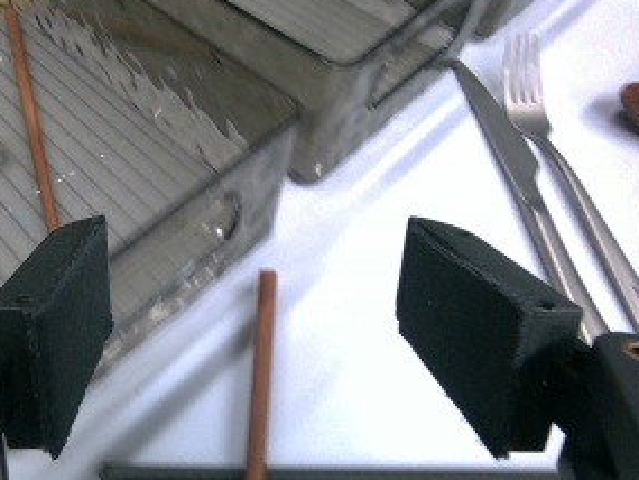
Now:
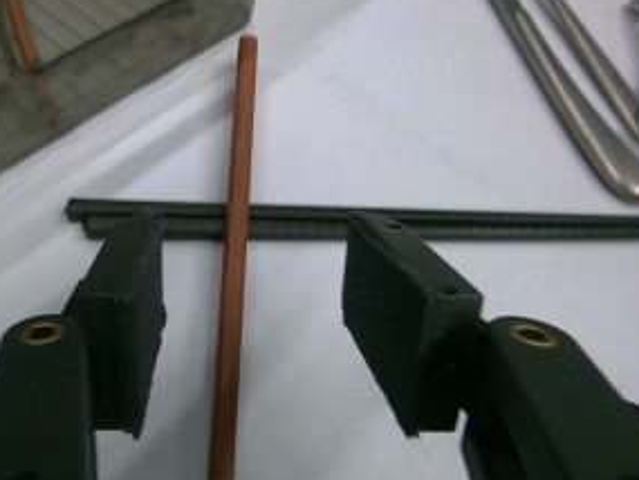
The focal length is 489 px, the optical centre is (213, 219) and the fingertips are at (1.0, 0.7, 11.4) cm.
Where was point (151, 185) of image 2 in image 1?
[175, 439]
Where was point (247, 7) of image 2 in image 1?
[270, 219]
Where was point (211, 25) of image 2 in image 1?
[235, 252]
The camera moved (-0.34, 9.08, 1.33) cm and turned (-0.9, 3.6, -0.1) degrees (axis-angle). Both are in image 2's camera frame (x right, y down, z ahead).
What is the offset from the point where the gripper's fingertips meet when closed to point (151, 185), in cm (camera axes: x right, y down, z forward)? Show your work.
Match in image 1: (175, 439)
Lens distortion: small
Corrected for the turn = (175, 439) rotated by (0.9, -3.6, 0.1) degrees = (144, 431)
Parallax in y = 431 - 185 = 246 px
Pixels from centre = 431 - 219 = 212 px
Depth = (focal length * move down - pixels from centre * move ahead) / parallax = (489 * 9.08 - 212 * 1.33) / 246 = (4440.12 - 281.96) / 246 = 4158.16 / 246 = 16.9 cm
Right of the camera = (x - centre x) * depth / focal length = (151 - 213) * 16.9 / 489 = -2.1 cm
Down from the camera = (y - centre y) * depth / focal length = (185 - 219) * 16.9 / 489 = -1.2 cm
From the fingertips = (right, down, depth) - fingertips = (-2.1, -1.2, 16.9) - (1.0, 0.7, 11.4) = (-3.1, -1.9, 5.5) cm
Between the fingers? no
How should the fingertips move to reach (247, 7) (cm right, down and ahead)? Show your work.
Match in image 1: (270, 219)
Lens distortion: small
Corrected for the turn = (270, 219) rotated by (0.9, -3.6, 0.1) degrees = (239, 211)
Parallax in y = 211 - 7 = 204 px
Pixels from centre = 211 - 219 = -8 px
Depth = (focal length * move down - pixels from centre * move ahead) / parallax = (489 * 9.08 - (-8) * 1.33) / 204 = (4440.12 - (-10.64)) / 204 = 4450.76 / 204 = 21.8 cm
Right of the camera = (x - centre x) * depth / focal length = (247 - 213) * 21.8 / 489 = 1.5 cm
Down from the camera = (y - centre y) * depth / focal length = (7 - 219) * 21.8 / 489 = -9.5 cm
From the fingertips = (right, down, depth) - fingertips = (1.5, -9.5, 21.8) - (1.0, 0.7, 11.4) = (0.5, -10.2, 10.4) cm
Between the fingers? no
